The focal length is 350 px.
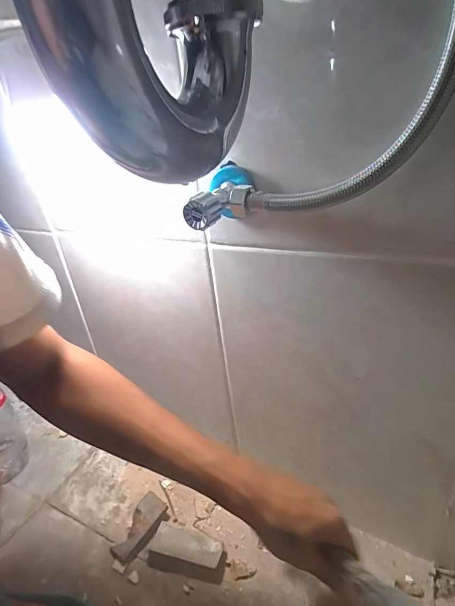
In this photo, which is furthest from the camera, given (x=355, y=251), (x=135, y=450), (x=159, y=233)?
(x=159, y=233)

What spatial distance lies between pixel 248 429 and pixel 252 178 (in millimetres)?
322

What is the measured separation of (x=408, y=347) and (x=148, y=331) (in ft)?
1.05

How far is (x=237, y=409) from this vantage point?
1.523 feet

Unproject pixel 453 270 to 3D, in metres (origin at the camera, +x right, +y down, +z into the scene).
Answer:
(0.167, -0.024, 0.261)

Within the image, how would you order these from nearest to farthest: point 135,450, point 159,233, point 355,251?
point 355,251
point 135,450
point 159,233

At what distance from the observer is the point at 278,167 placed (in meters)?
0.30

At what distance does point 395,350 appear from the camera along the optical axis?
31.4cm

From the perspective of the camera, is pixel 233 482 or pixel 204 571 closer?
pixel 233 482

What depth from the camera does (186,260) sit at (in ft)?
1.28

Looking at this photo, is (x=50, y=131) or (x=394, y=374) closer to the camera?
(x=394, y=374)

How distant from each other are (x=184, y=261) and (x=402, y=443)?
294mm

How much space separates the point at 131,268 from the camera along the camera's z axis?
456mm

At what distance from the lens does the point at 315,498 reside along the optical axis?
0.34 meters

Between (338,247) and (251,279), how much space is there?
9.4cm

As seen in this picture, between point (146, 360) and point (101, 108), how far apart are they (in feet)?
1.41

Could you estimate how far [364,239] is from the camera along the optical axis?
28.5cm

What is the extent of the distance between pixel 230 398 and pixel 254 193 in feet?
0.90

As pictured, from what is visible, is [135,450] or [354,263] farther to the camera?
[135,450]

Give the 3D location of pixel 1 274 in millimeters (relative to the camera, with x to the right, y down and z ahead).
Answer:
(-163, -20, 255)

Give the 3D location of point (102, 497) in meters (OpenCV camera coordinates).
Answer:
(-0.185, 0.288, 0.524)

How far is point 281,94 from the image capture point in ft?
0.85

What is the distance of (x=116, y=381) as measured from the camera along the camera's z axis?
357mm
